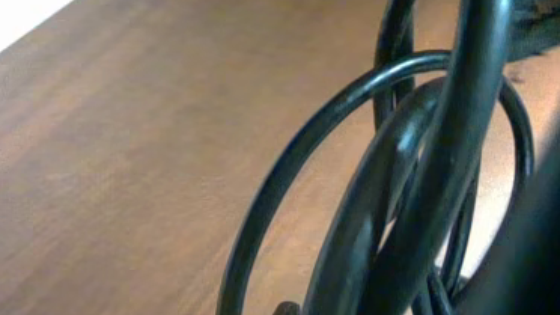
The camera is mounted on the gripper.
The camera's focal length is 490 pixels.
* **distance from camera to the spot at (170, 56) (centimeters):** 60.3
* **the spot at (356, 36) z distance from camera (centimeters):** 61.4
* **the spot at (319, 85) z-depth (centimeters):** 56.5
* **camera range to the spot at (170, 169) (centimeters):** 50.2
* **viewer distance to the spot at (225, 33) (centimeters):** 62.5
